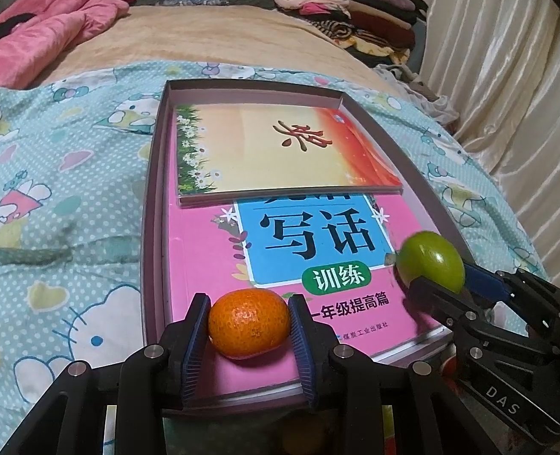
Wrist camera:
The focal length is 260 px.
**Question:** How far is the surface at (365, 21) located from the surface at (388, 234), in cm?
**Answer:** About 164.4 cm

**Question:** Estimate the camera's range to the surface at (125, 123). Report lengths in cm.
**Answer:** About 21.8 cm

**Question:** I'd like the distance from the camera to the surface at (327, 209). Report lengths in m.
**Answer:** About 0.203 m

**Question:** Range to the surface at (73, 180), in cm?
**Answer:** About 15.6 cm

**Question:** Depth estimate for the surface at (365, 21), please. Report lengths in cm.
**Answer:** About 117.0 cm

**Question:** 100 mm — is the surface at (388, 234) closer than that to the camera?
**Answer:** No

